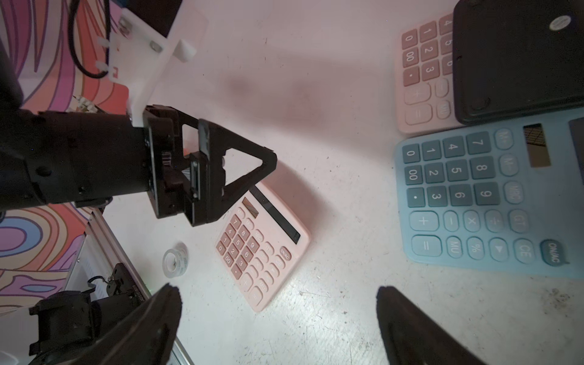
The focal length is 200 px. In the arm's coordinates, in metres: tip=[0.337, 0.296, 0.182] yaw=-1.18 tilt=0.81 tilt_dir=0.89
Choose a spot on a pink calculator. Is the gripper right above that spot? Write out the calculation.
Pink calculator: at (262, 246)
Going straight down, the gripper lands at: (347, 258)
Offset right in the picture ≈ -0.108 m
Offset up in the picture ≈ 0.011 m
Picture right, in the arm's axes = (cos(yaw), sin(yaw)) = (cos(-1.18), sin(-1.18)) = (0.381, -0.925)
Picture up, in the arm's axes = (-sin(yaw), cos(yaw)) = (0.925, 0.381)
Move = offset right * picture right + offset up * picture up = -0.108 * (0.381, -0.925) + 0.011 * (0.925, 0.381) = (-0.031, 0.104) m
Goal = tip + move = (0.337, 0.296) + (-0.031, 0.104) = (0.306, 0.400) m
Length of the move = sqrt((-0.031)^2 + 0.104^2) = 0.109 m
Lined up (within 0.02 m)? 0.109 >= 0.02, so no
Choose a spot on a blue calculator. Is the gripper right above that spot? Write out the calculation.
Blue calculator: at (474, 196)
Going straight down, the gripper lands at: (347, 258)
Offset right in the picture ≈ 0.118 m
Offset up in the picture ≈ 0.057 m
Picture right, in the arm's axes = (cos(yaw), sin(yaw)) = (cos(-1.18), sin(-1.18)) = (0.381, -0.925)
Picture up, in the arm's axes = (-sin(yaw), cos(yaw)) = (0.925, 0.381)
Move = offset right * picture right + offset up * picture up = 0.118 * (0.381, -0.925) + 0.057 * (0.925, 0.381) = (0.098, -0.087) m
Goal = tip + move = (0.337, 0.296) + (0.098, -0.087) = (0.435, 0.209) m
Length of the move = sqrt(0.098^2 + (-0.087)^2) = 0.131 m
Lined up (within 0.02 m)? 0.131 >= 0.02, so no
